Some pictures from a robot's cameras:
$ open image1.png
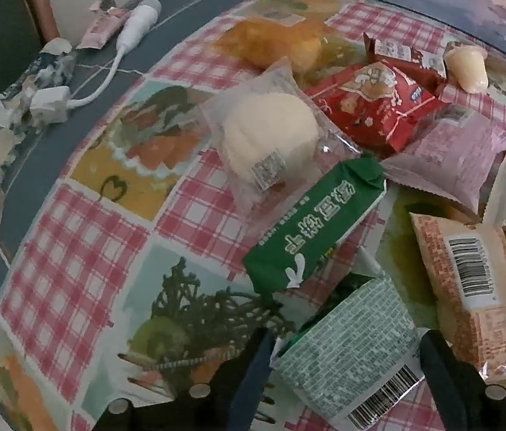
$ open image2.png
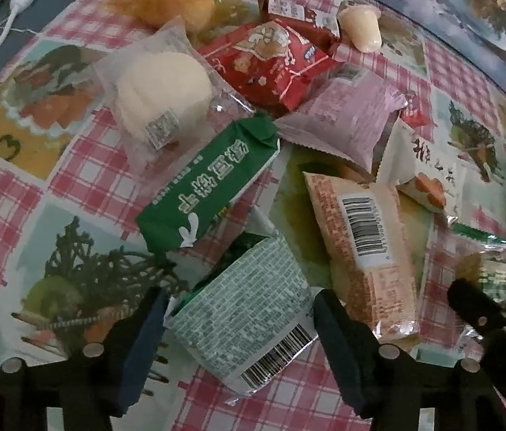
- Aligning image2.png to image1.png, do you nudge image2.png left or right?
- right
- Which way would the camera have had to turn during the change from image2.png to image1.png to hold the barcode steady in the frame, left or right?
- right
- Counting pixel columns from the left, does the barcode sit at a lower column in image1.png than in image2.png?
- no
